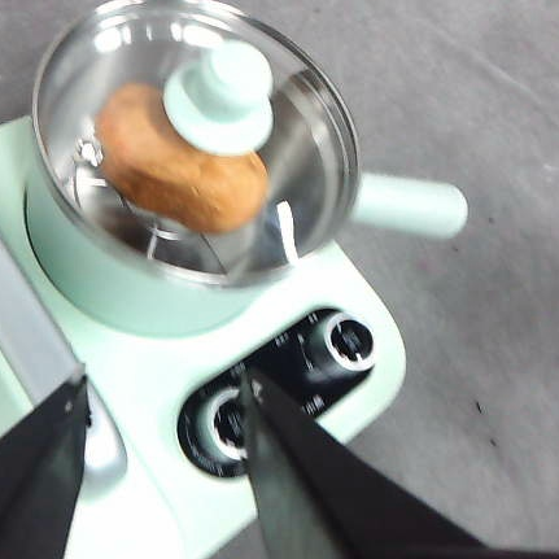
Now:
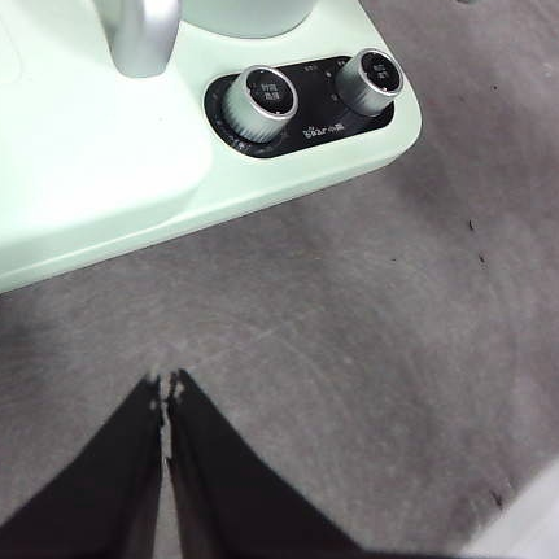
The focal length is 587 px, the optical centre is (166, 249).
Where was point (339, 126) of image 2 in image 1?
[317, 406]
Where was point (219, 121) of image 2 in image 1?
[195, 449]
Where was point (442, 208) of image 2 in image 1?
[447, 394]
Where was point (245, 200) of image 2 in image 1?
[230, 534]
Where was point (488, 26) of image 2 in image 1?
[477, 143]
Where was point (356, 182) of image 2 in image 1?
hidden
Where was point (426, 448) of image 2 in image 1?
out of view
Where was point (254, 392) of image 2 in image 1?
out of view
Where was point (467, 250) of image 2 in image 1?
[477, 438]
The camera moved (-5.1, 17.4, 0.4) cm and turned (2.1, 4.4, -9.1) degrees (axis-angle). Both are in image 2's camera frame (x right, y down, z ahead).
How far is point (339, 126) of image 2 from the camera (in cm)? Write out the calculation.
Same point in image 1: (317, 406)
Lens distortion: small
Without the rotation = (317, 406) rotated by (-2.1, -4.4, 9.1) degrees = (243, 445)
Parallax in y = 445 - 126 = 319 px
Pixels from centre = 445 - 249 = 196 px
Depth = (focal length * move down - pixels from centre * move ahead) / parallax = (587 * 17.4 - 196 * 0.4) / 319 = (10213.8 - 78.4) / 319 = 10135.4 / 319 = 31.8 cm
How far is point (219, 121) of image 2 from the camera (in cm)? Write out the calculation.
Same point in image 1: (195, 449)
Lens distortion: small
Without the rotation = (195, 449) rotated by (-2.1, -4.4, 9.1) degrees = (116, 472)
Parallax in y = 472 - 121 = 351 px
Pixels from centre = 472 - 249 = 223 px
Depth = (focal length * move down - pixels from centre * move ahead) / parallax = (587 * 17.4 - 223 * 0.4) / 351 = (10213.8 - 89.2) / 351 = 10124.6 / 351 = 28.8 cm
